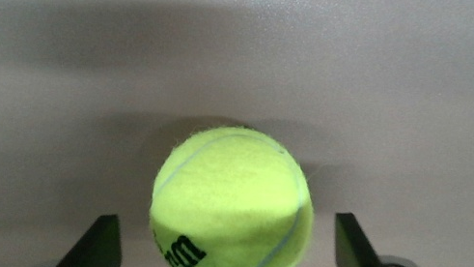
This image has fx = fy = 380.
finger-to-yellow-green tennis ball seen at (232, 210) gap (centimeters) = 4
